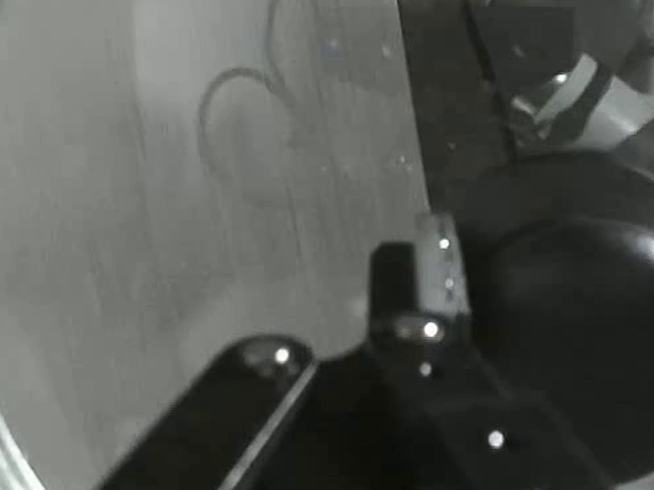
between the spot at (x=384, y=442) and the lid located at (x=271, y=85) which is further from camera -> the lid located at (x=271, y=85)
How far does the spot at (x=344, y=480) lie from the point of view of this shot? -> ~12.2 cm
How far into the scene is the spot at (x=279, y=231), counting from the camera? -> ~33.6 cm
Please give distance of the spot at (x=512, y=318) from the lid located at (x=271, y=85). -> ~18.8 cm
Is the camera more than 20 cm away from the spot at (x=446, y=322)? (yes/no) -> no
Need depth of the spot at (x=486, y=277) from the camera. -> ~15.6 cm
